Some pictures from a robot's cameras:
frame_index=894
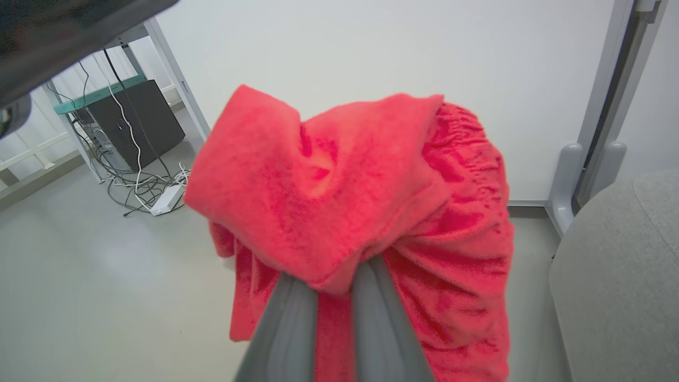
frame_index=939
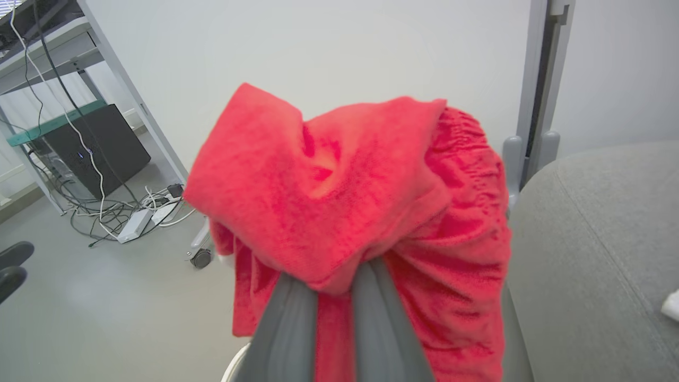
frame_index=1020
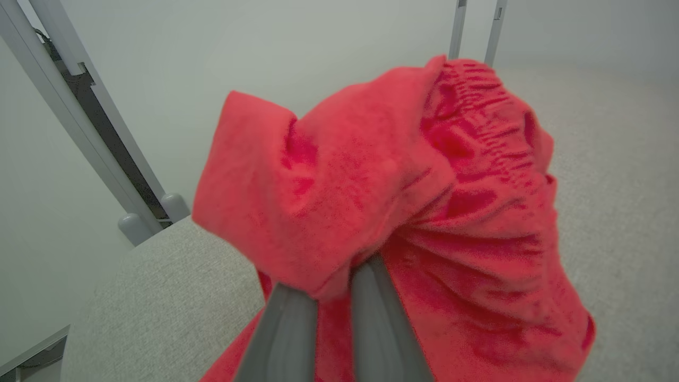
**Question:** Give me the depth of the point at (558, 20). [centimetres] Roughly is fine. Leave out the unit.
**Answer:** 69

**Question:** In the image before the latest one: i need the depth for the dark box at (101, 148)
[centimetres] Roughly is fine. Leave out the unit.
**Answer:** 152

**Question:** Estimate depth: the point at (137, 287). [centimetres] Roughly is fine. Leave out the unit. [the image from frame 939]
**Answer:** 86

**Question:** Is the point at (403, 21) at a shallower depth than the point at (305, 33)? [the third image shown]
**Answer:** no

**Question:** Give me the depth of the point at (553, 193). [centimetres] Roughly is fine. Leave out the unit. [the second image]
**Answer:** 34

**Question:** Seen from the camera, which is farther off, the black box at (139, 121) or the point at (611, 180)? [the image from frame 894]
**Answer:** black box at (139, 121)

